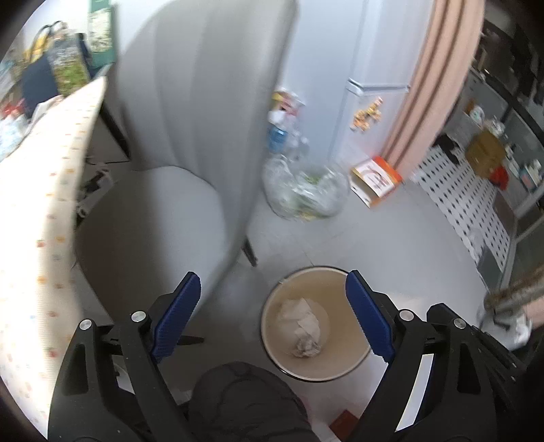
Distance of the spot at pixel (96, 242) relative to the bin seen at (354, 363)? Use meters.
I get 0.661 meters.
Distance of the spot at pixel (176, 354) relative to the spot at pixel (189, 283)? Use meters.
I get 0.819 meters.
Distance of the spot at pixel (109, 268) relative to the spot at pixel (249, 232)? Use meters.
I get 0.620 meters.
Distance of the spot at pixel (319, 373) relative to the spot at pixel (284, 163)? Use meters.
I get 0.721 meters.
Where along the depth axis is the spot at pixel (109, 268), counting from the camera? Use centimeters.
That's 36.8 centimeters.
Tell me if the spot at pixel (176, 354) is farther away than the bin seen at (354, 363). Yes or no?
Yes.
